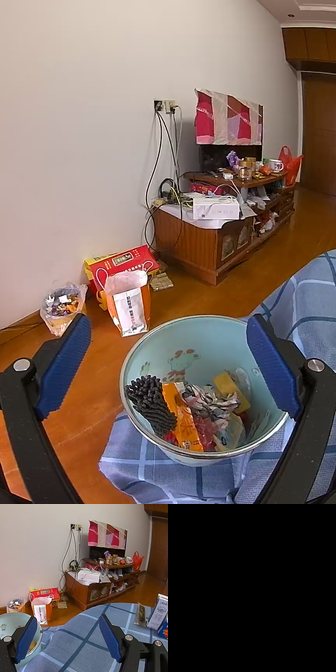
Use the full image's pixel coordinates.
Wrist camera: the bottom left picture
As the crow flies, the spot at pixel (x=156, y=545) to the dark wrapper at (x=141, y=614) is 387 centimeters.
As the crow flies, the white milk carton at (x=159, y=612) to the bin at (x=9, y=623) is 59 centimeters.
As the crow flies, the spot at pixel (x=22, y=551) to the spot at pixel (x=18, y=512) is 49 centimeters.
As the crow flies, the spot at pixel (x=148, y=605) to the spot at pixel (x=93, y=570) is 117 centimeters.
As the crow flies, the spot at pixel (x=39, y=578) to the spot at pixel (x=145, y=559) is 356 centimeters.
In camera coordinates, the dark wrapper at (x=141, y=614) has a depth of 41 centimeters.
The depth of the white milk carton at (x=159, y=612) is 32 centimeters.
